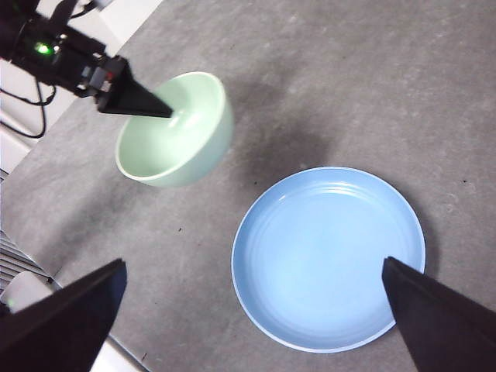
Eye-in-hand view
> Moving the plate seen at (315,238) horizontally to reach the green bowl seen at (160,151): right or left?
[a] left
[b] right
a
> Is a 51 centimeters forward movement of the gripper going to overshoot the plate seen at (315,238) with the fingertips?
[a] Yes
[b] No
a
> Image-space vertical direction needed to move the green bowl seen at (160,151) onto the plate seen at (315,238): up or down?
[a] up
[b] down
b
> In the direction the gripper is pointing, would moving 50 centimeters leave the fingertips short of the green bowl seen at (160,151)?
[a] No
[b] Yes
a
